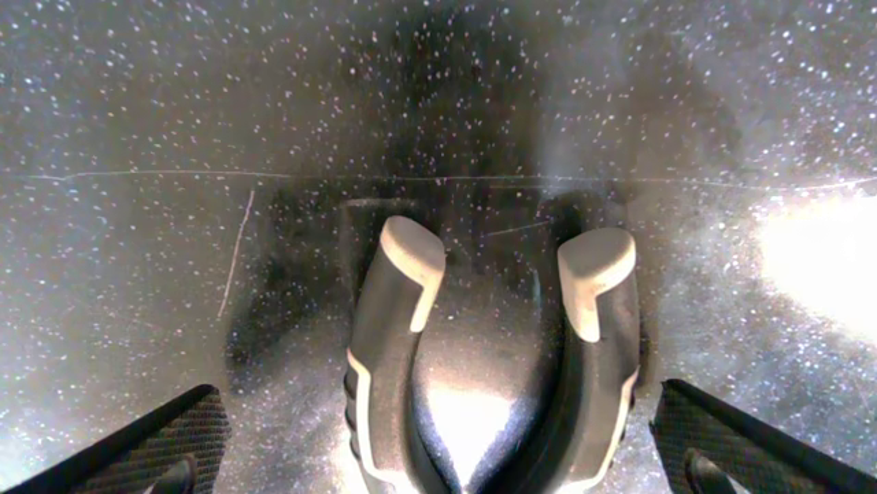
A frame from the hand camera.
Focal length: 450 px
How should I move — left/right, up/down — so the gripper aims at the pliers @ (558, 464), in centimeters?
Right: 2.7 centimeters / down: 0.7 centimeters
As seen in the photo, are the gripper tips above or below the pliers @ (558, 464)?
Above
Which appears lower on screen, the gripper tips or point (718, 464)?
Point (718, 464)
